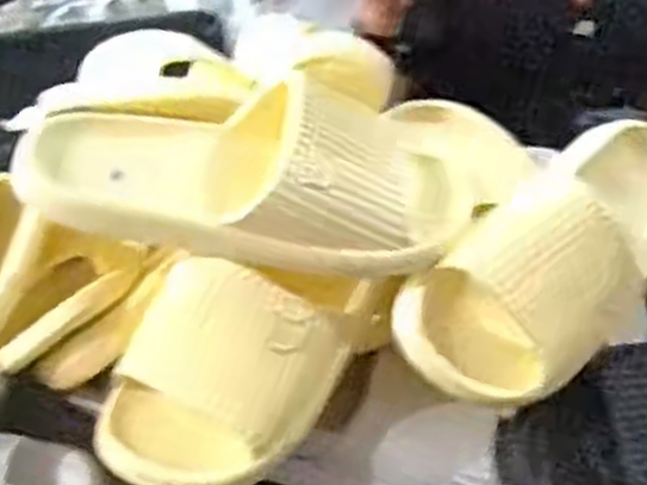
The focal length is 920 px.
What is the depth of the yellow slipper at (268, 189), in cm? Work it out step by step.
Edge pixels: (20, 137), (473, 201)
Physical size across the view: about 25.5 cm
Apparent size = sqrt((473 - 20)^2 + (201 - 137)^2) = 457 px
Depth = focal length * physical size / apparent size = 920 * 25.5 / 457 = 51.3 cm
